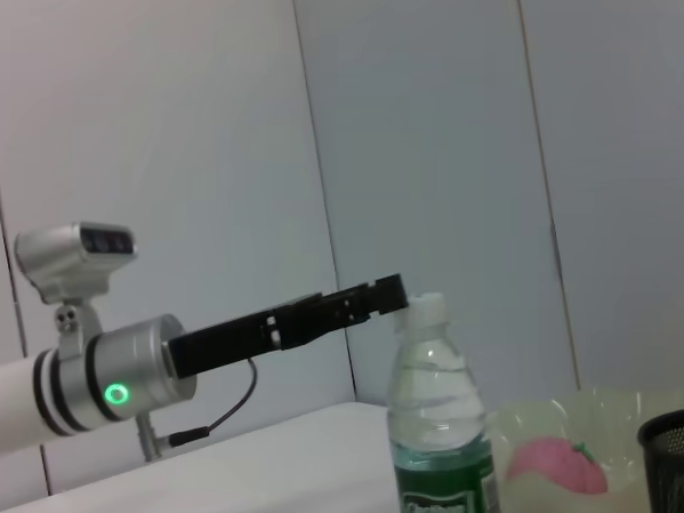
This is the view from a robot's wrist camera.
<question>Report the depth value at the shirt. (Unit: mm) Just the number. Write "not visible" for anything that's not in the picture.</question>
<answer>not visible</answer>
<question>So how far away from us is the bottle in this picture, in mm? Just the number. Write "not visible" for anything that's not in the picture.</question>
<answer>391</answer>
